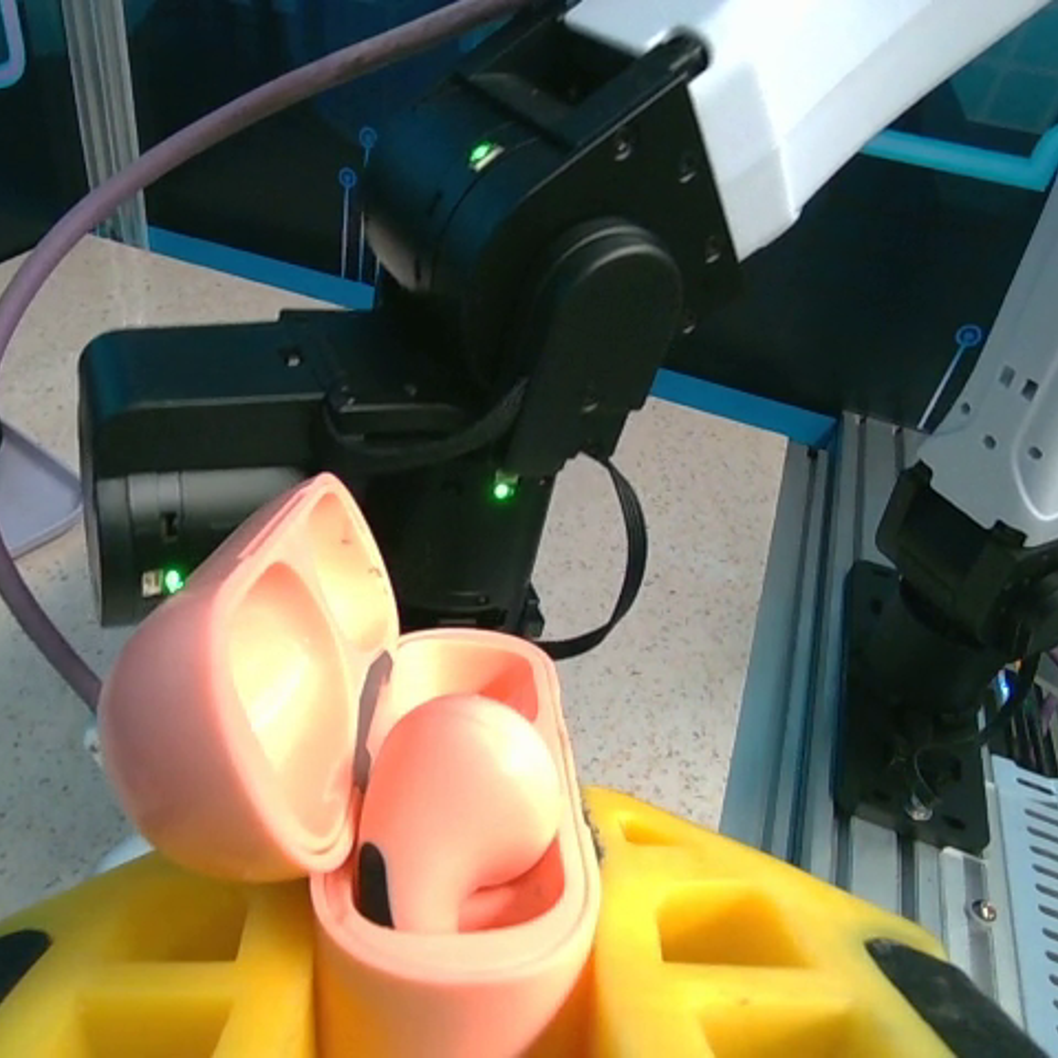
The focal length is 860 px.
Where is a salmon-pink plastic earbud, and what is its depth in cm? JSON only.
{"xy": [463, 803], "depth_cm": 6.0}
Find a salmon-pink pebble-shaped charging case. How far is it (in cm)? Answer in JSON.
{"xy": [192, 704], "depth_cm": 5.2}
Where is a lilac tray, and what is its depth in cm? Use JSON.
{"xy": [36, 494], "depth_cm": 53.3}
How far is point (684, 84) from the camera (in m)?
0.16
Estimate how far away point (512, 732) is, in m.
0.06
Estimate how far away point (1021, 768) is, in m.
0.45
